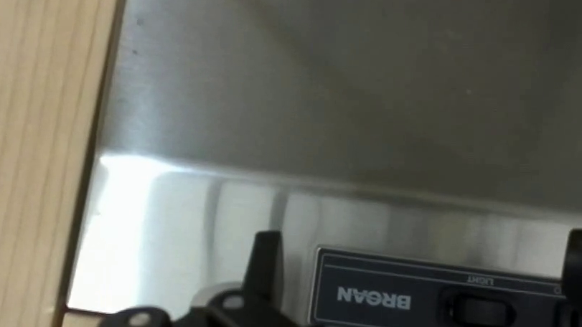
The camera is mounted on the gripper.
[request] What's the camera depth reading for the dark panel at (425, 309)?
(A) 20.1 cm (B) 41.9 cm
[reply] (A) 20.1 cm
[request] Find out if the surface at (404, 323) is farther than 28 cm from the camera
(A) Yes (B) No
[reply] (B) No
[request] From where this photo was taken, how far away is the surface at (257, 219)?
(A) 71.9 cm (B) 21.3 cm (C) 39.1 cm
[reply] (B) 21.3 cm
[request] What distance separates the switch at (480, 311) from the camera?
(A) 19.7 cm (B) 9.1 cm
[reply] (A) 19.7 cm
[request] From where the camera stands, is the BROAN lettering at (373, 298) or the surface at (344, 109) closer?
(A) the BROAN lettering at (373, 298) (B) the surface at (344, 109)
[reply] (B) the surface at (344, 109)
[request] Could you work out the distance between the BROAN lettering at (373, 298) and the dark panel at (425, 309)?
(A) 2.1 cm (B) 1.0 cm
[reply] (A) 2.1 cm
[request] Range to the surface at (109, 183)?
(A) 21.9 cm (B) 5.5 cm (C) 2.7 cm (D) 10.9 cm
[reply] (A) 21.9 cm
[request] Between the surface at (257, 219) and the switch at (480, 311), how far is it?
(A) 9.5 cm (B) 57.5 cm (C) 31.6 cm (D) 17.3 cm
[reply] (A) 9.5 cm
